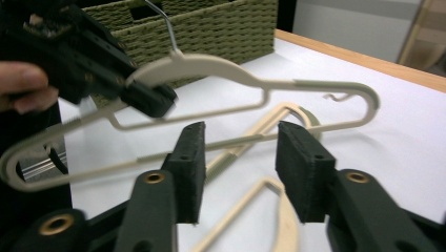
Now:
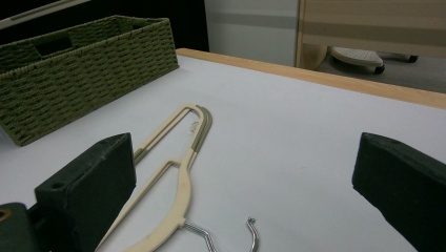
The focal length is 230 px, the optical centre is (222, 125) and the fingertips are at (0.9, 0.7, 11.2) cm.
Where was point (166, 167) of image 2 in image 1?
[260, 187]
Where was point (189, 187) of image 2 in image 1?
[296, 234]
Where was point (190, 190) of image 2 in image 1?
[297, 240]
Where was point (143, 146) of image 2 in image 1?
[232, 150]
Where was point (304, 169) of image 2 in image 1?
out of view
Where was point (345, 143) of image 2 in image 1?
out of view
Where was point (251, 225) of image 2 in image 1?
out of view
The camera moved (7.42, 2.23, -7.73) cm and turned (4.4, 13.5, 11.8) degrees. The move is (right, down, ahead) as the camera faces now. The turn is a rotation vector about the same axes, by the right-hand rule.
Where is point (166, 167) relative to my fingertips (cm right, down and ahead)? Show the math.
Same point in image 1: (260, 187)
Lens distortion: small
With the camera's turn undone = (260, 187) rotated by (-4.4, -13.5, -11.8) degrees = (220, 201)
Parallax in x = 220 - 166 = 54 px
Pixels from centre = 220 - 222 = -2 px
Depth = (focal length × move right - pixels from centre × move ahead) / parallax = (230 × 7.42 - (-2) × (-7.73)) / 54 = (1706.6 - 15.46) / 54 = 1691.14 / 54 = 31.3 cm
Right of the camera = (x - centre x) × depth / focal length = (166 - 222) × 31.3 / 230 = -7.6 cm
Down from the camera = (y - centre y) × depth / focal length = (167 - 125) × 31.3 / 230 = 5.7 cm
Offset = (right, down, depth) - fingertips = (-7.6, 5.7, 31.3) - (0.9, 0.7, 11.2) = (-8.5, 5.0, 20.1) cm
Would the fingertips close on that exact spot? no
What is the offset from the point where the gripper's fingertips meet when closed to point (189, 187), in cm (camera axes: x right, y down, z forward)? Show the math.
Same point in image 1: (296, 234)
Lens distortion: small
With the camera's turn undone = (296, 234) rotated by (-4.4, -13.5, -11.8) degrees = (263, 237)
Parallax in x = 263 - 189 = 74 px
Pixels from centre = 263 - 222 = 41 px
Depth = (focal length × move right - pixels from centre × move ahead) / parallax = (230 × 7.42 - 41 × (-7.73)) / 74 = (1706.6 - (-316.93)) / 74 = 2023.53 / 74 = 27.3 cm
Right of the camera = (x - centre x) × depth / focal length = (189 - 222) × 27.3 / 230 = -3.9 cm
Down from the camera = (y - centre y) × depth / focal length = (187 - 125) × 27.3 / 230 = 7.4 cm
Offset = (right, down, depth) - fingertips = (-3.9, 7.4, 27.3) - (0.9, 0.7, 11.2) = (-4.8, 6.7, 16.1) cm
Would the fingertips close on that exact spot? no
